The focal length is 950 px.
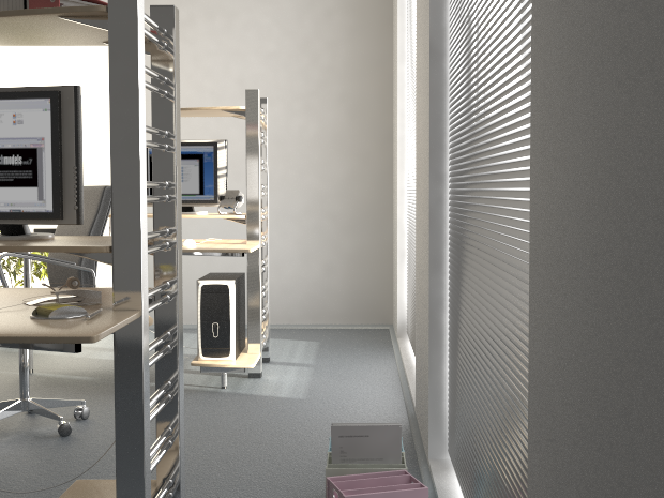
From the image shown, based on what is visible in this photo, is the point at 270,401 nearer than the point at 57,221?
No

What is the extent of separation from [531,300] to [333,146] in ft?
18.6

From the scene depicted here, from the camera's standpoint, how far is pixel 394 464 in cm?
289

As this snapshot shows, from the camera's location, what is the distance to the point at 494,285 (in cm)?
224

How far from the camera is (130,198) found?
234 centimetres

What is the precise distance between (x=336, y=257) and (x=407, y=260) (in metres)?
0.98

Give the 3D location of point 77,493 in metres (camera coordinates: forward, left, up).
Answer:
(2.81, 0.75, -0.72)

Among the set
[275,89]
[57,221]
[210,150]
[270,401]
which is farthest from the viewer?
[275,89]

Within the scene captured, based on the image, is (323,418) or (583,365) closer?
(583,365)

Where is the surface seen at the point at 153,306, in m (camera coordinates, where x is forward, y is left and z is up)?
(2.61, 0.49, -0.16)

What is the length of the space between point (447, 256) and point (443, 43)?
0.75 meters

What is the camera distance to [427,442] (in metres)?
3.47

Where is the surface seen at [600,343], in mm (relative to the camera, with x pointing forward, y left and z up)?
(980, -278, -98)

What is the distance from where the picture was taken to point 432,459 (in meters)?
3.42

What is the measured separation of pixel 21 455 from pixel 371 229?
12.2 feet

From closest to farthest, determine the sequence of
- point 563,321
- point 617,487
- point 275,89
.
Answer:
point 617,487 → point 563,321 → point 275,89

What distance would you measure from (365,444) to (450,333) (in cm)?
62

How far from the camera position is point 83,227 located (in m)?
4.12

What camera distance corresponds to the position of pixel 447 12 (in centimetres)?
334

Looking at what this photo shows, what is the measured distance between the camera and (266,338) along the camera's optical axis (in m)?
5.65

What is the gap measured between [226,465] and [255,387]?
141 centimetres

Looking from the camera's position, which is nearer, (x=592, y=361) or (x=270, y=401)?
(x=592, y=361)

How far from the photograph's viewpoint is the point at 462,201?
2.97m
